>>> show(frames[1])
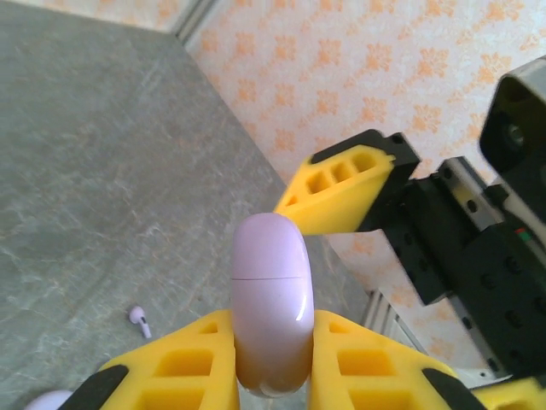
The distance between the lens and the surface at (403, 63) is 596 mm.
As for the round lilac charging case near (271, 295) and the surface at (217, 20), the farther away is the surface at (217, 20).
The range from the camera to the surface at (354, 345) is 71 mm.
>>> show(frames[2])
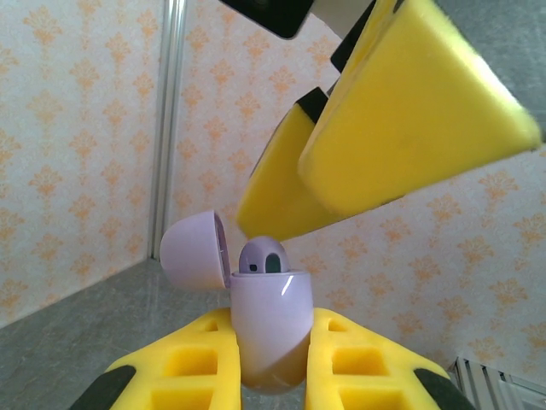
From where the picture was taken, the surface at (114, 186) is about 716 mm away.
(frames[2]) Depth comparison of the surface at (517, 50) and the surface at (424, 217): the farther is the surface at (424, 217).
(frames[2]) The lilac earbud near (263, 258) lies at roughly 79 mm from the camera.
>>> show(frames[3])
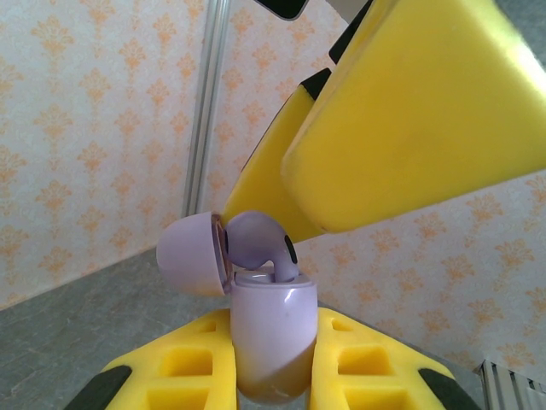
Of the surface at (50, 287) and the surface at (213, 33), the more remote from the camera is the surface at (213, 33).
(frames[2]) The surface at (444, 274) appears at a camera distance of 633 mm.
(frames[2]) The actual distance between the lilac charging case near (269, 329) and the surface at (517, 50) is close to 70 mm.
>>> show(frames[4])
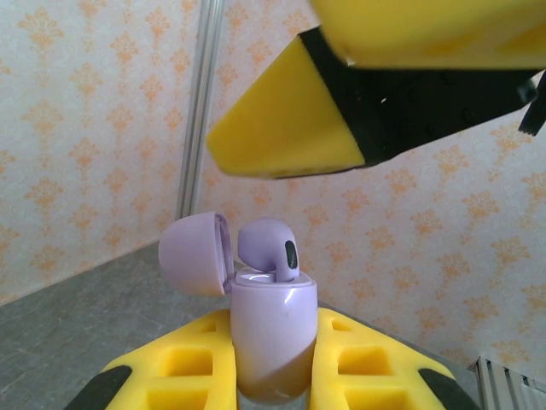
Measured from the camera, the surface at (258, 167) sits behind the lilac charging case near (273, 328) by 50 mm.
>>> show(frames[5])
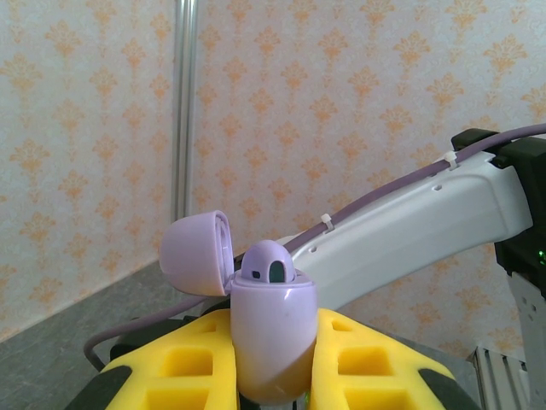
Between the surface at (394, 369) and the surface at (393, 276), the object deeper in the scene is the surface at (393, 276).
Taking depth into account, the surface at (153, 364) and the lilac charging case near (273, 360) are 23 mm apart.
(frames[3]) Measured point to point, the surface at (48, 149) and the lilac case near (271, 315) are 593 mm apart.
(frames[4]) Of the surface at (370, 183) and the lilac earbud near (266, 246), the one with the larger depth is the surface at (370, 183).
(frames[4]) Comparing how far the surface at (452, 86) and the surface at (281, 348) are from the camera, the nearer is the surface at (281, 348).
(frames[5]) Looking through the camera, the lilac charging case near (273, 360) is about 68 mm away.
